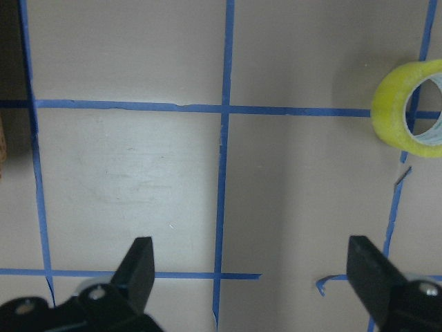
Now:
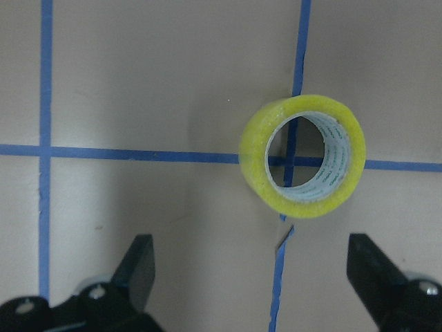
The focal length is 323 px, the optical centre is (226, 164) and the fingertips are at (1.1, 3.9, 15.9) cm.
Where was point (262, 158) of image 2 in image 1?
[401, 110]
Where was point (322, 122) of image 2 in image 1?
out of view
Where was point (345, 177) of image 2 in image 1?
out of view
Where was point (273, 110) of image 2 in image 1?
[413, 72]
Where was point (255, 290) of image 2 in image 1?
[374, 216]
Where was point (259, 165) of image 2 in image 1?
[398, 116]
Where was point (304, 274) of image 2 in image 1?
[417, 205]
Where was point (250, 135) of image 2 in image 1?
[389, 93]
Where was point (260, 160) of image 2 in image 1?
[400, 112]
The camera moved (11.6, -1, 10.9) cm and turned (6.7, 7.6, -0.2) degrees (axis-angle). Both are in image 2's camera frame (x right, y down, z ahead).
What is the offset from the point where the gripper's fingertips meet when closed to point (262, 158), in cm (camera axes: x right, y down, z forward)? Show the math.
Same point in image 1: (401, 110)
Lens distortion: small
With the camera's turn undone = (401, 110) rotated by (-6.7, -7.6, 0.2) degrees = (347, 151)
Parallax in x = 347 - 262 = 85 px
Pixels from centre = 347 - 226 = 121 px
Depth = (focal length × move right - pixels from centre × move ahead) / parallax = (323 × 11.6 - 121 × 10.9) / 85 = (3746.8 - 1318.9) / 85 = 2427.9 / 85 = 28.6 cm
Right of the camera = (x - centre x) × depth / focal length = (262 - 226) × 28.6 / 323 = 3.2 cm
Down from the camera = (y - centre y) × depth / focal length = (158 - 164) × 28.6 / 323 = -0.5 cm
Offset = (right, down, depth) - fingertips = (3.2, -0.5, 28.6) - (1.1, 3.9, 15.9) = (2.1, -4.4, 12.7) cm
Is that point where the fingertips would close? no
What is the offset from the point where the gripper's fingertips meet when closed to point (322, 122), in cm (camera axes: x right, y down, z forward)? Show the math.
Same point in image 1: out of view, so can't triangulate
Estimated depth ≈ 31.3 cm
Right of the camera = (x - centre x) × depth / focal length = (322 - 226) × 31.3 / 323 = 9.3 cm
Down from the camera = (y - centre y) × depth / focal length = (122 - 164) × 31.3 / 323 = -4.1 cm
Offset = (right, down, depth) - fingertips = (9.3, -4.1, 31.3) - (1.1, 3.9, 15.9) = (8.2, -8.0, 15.4) cm
Is that point where the fingertips would close? no
